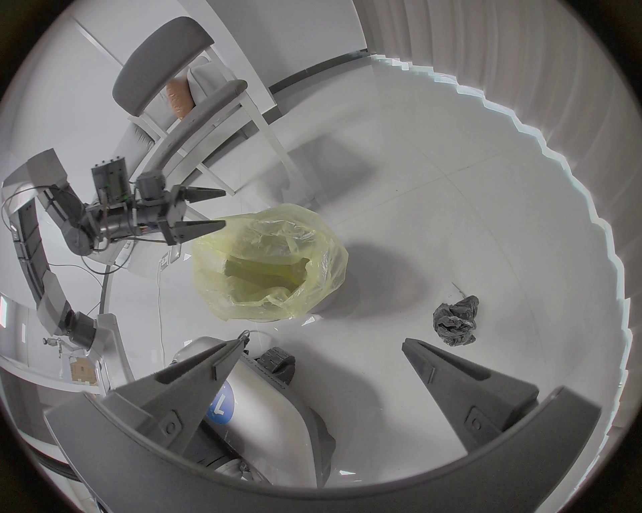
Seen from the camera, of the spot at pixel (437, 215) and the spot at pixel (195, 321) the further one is the spot at pixel (195, 321).
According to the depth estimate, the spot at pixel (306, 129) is 0.83 metres from the camera.
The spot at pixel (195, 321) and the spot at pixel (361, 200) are 0.85 metres apart.
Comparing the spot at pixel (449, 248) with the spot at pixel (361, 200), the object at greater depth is the spot at pixel (361, 200).
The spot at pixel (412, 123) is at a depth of 0.60 metres.
